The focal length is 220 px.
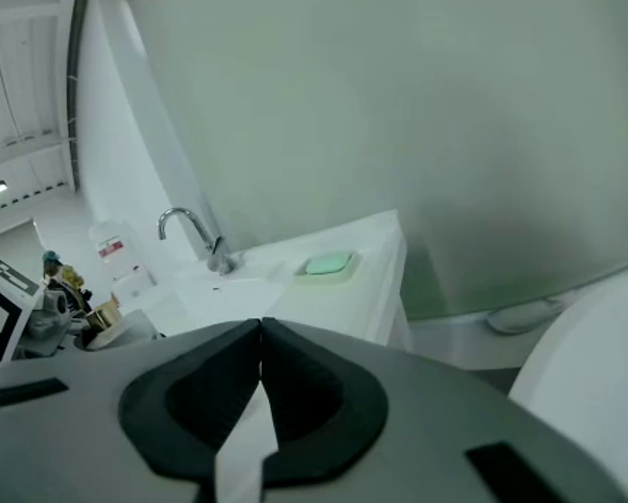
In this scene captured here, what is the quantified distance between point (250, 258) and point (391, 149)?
0.47 m

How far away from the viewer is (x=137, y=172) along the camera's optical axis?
80.3cm

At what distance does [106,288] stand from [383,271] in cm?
450.8

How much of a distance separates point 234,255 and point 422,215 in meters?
0.54

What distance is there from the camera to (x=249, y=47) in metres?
0.46

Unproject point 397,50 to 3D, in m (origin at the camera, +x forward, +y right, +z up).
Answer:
(0.351, 0.204, 0.407)

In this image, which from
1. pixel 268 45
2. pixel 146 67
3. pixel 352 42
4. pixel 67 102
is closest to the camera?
pixel 352 42

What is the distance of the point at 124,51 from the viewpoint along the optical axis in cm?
53.5

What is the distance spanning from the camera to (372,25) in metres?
0.34

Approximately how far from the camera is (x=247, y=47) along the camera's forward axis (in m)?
0.46

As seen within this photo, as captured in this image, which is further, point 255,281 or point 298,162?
point 298,162

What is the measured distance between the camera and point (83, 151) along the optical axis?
1.39 meters

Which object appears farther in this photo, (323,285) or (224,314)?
(224,314)

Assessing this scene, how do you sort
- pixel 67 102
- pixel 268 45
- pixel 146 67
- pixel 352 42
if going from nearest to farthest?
pixel 352 42
pixel 268 45
pixel 146 67
pixel 67 102

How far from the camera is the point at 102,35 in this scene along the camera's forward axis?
44.9cm

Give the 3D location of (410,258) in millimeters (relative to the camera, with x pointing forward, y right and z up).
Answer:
(587, 255, -21)

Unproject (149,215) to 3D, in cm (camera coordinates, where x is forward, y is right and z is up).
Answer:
(93.5, -85.9, 16.4)

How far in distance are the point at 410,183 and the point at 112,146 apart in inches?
59.72

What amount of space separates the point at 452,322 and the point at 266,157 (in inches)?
29.00

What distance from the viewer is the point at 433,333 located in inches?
24.53

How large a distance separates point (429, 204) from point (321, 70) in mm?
410

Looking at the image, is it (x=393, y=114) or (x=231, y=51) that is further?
(x=231, y=51)

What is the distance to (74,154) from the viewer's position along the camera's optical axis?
1.70 meters
